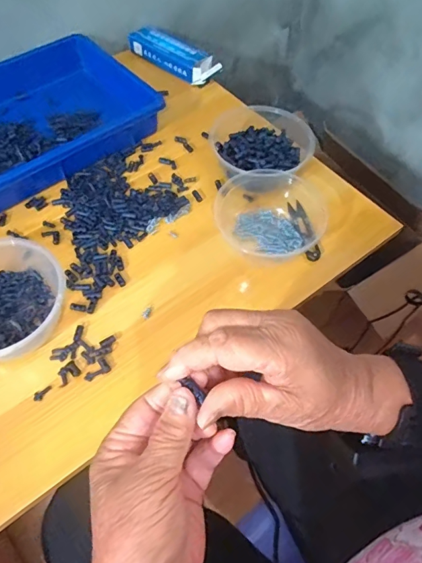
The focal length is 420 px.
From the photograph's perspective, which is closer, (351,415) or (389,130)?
(351,415)

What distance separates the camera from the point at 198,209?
1.921 feet

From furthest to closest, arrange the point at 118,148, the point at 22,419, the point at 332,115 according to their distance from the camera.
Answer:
the point at 332,115 → the point at 118,148 → the point at 22,419

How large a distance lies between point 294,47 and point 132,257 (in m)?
0.791

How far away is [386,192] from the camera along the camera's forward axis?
1007 mm

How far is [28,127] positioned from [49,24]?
0.211 m

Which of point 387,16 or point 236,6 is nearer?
point 387,16

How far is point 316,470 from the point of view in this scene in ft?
1.395

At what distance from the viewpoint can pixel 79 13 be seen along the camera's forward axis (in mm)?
740

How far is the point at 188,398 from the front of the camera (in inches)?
9.83

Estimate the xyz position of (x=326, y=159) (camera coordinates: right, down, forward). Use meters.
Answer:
(0.300, -0.316, 1.095)

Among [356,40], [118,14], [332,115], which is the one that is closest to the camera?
[118,14]

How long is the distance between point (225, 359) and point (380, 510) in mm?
275

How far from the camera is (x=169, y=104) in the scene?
74.9 centimetres

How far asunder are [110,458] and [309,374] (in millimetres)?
128

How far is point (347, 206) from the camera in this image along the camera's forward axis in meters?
0.592

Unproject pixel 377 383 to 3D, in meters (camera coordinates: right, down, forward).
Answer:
(0.108, 0.066, 0.273)

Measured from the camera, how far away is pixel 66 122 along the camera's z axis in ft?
2.212

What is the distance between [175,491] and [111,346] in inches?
10.43

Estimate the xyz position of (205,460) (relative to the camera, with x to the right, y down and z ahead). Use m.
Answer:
(-0.004, 0.115, 0.271)

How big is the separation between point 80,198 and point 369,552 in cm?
52.1

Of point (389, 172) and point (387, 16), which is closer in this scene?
point (387, 16)

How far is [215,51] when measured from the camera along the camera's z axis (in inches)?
36.92
